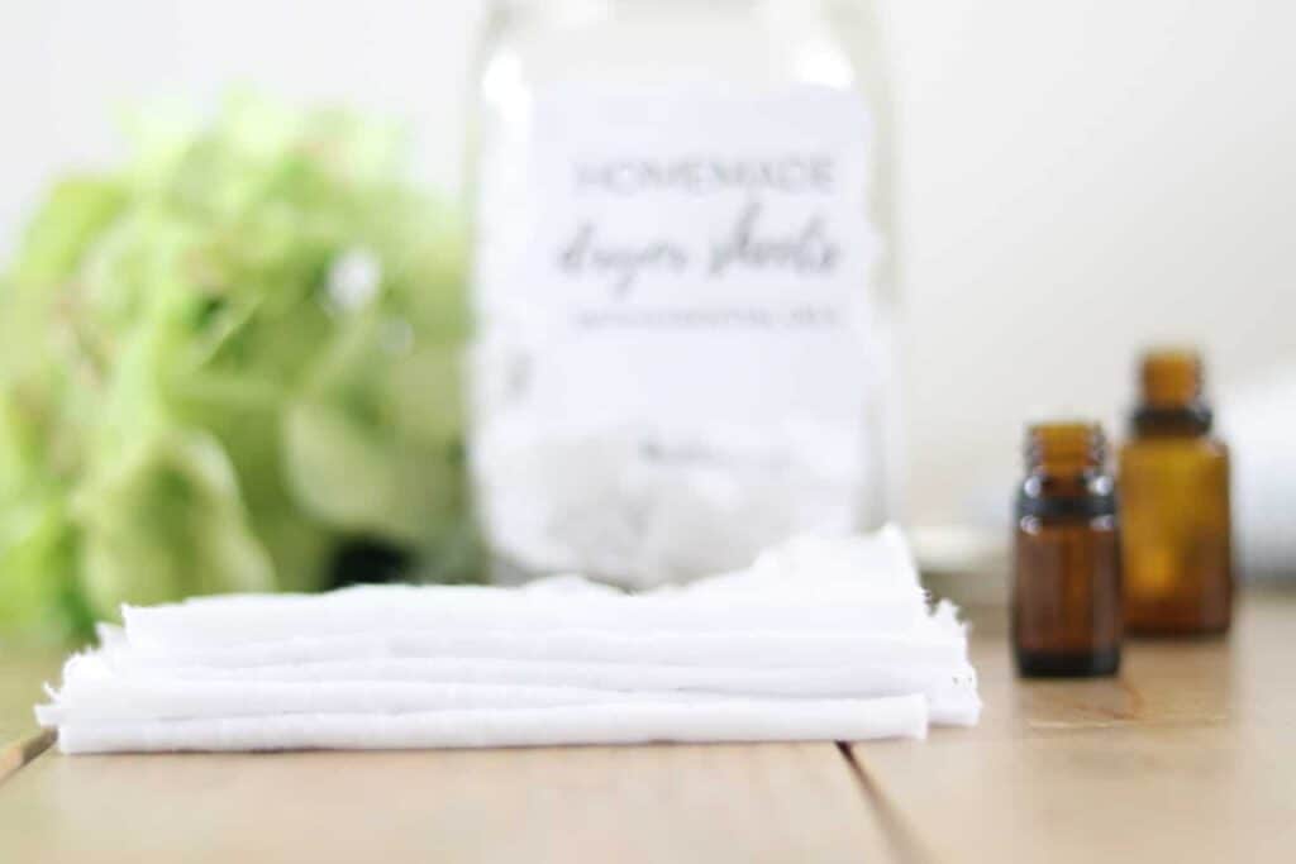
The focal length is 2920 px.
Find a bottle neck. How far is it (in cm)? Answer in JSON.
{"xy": [1067, 472], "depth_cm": 57.9}
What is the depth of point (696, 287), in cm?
68.7
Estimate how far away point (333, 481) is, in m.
0.73
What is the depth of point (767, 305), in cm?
68.8
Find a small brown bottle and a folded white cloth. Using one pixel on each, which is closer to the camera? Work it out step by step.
Small brown bottle: pixel (1175, 506), depth ≈ 66.1 cm
Folded white cloth: pixel (537, 659), depth ≈ 51.8 cm
Depths: 51.8 < 66.1
Answer: folded white cloth
